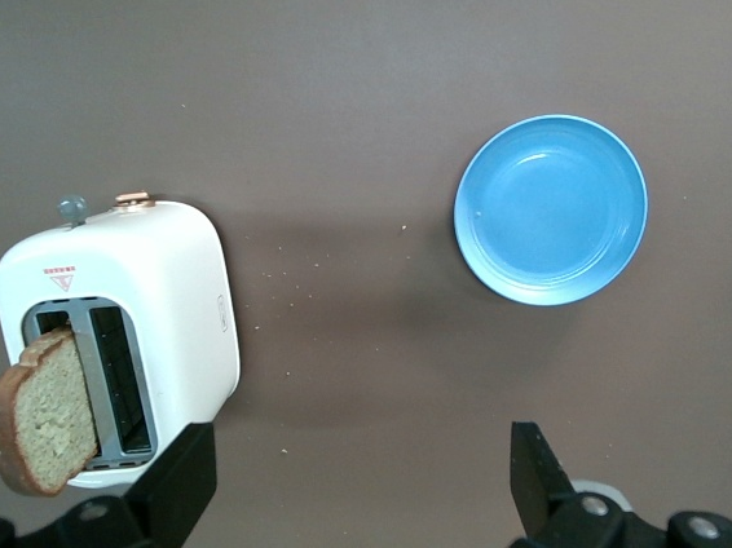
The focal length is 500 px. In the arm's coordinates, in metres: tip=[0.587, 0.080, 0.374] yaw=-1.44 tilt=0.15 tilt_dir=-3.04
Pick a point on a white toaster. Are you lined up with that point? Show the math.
White toaster: at (161, 291)
Where the gripper would land: (387, 215)
Error right in the image: about -0.176 m
Error up in the image: about -0.028 m
Image right, in the arm's axes = (cos(yaw), sin(yaw)) = (cos(-1.44), sin(-1.44)) = (0.130, -0.991)
Image up, in the arm's axes = (-sin(yaw), cos(yaw)) = (0.991, 0.130)
Move = error right * image right + error up * image up = -0.176 * (0.130, -0.991) + (-0.028) * (0.991, 0.130) = (-0.051, 0.171) m
Goal = tip + move = (0.587, 0.080) + (-0.051, 0.171) = (0.536, 0.251) m
Distance to move = sqrt((-0.051)^2 + 0.171^2) = 0.178 m
Lined up (within 0.02 m)? 0.178 >= 0.02, so no
